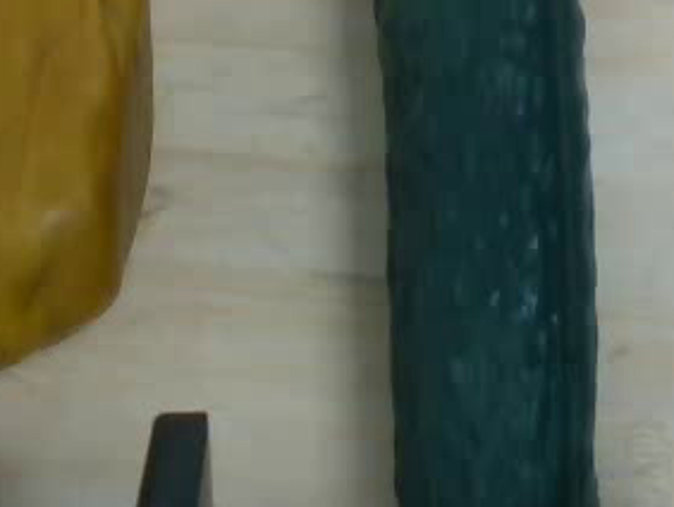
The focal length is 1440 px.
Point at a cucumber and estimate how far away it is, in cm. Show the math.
Position in the image: (476, 13)
Edge pixels: (390, 200), (591, 189)
Size in the image = √((591 - 390)² + (200 - 189)²) = 201 px
Real size ≈ 3.6 cm
Distance from the camera = focal length × real size / size in the image = 1440 × 3.6 / 201 = 25.8 cm
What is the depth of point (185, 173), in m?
0.295
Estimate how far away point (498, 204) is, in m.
0.255
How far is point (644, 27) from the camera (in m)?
0.303
